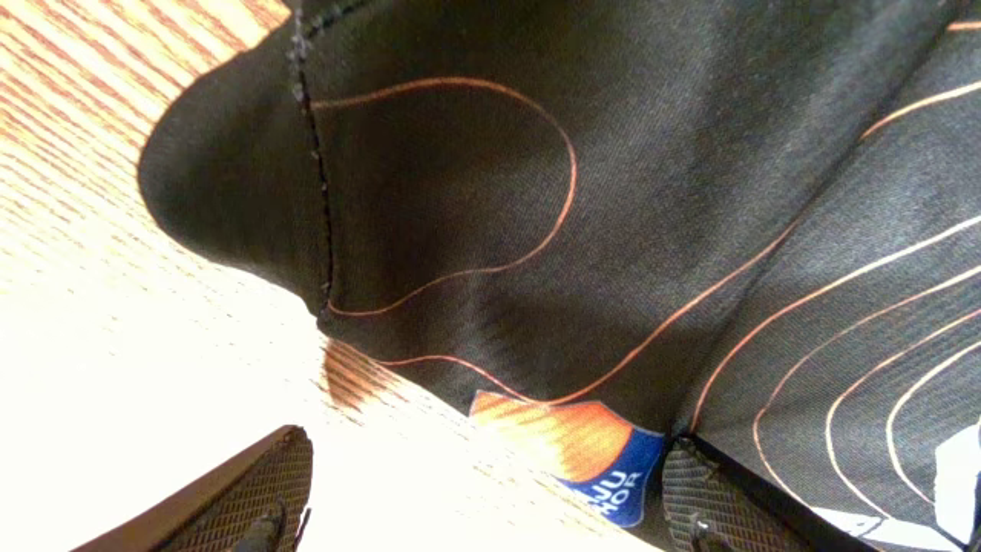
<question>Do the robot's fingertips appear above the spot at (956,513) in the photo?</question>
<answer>Yes.</answer>
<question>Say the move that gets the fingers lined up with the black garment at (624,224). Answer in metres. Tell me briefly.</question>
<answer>Slide 0.021 metres right and 0.046 metres up.</answer>
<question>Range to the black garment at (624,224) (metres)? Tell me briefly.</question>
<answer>Roughly 0.076 metres from the viewpoint.</answer>
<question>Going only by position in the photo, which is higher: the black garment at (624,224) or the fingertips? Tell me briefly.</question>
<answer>The black garment at (624,224) is higher in the photo.</answer>
